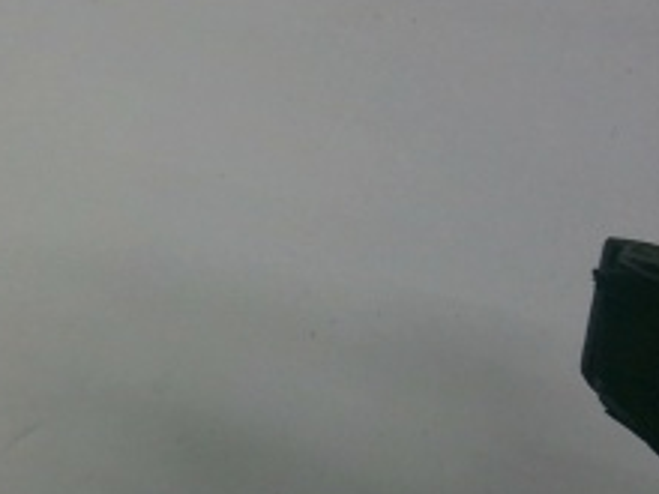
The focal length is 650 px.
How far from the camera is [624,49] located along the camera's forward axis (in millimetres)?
233

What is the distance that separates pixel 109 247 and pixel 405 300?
0.249 ft

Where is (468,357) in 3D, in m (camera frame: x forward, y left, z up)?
(0.157, -0.031, -0.025)

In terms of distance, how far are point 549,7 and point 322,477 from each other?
188mm

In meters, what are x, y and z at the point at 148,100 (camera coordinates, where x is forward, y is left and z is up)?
(0.196, 0.057, 0.046)

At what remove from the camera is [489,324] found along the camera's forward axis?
0.163 metres

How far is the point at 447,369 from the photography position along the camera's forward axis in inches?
6.10

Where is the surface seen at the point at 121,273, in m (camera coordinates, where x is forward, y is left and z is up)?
(0.158, 0.052, -0.007)

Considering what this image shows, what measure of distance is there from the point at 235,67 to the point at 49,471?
5.36 inches

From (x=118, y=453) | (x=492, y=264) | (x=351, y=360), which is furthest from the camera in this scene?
(x=492, y=264)

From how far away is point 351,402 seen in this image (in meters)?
0.147

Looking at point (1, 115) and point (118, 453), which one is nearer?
point (118, 453)

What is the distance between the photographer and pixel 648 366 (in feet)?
0.298

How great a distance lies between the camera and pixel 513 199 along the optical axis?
18.8cm

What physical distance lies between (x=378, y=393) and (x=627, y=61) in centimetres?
14.9

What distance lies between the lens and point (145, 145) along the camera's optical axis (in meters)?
0.185

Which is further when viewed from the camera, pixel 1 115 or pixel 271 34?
pixel 271 34

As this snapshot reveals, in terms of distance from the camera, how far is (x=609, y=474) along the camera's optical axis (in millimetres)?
145

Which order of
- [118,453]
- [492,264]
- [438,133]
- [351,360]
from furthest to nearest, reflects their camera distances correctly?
[438,133]
[492,264]
[351,360]
[118,453]

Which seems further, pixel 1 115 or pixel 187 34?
pixel 187 34

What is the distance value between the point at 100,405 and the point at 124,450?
0.012 meters

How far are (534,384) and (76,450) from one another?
0.101 m

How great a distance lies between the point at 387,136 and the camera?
0.649 ft
